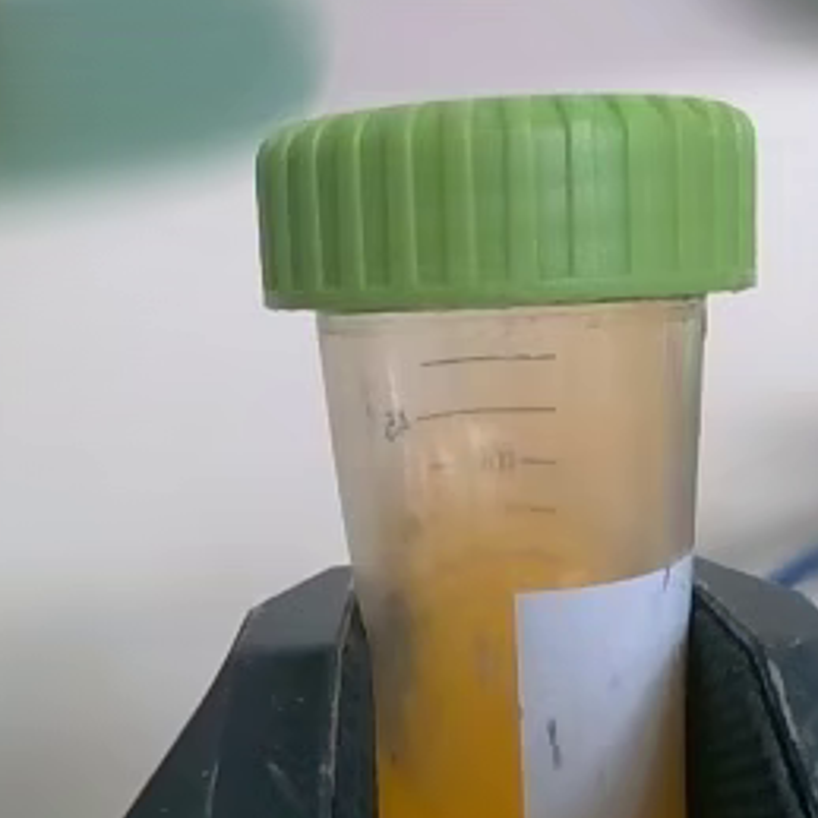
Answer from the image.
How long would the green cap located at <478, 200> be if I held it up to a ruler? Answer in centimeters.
3.2 cm.
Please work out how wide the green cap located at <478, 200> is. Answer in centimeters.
1.2 cm.
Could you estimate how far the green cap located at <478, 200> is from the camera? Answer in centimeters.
7.3 cm.
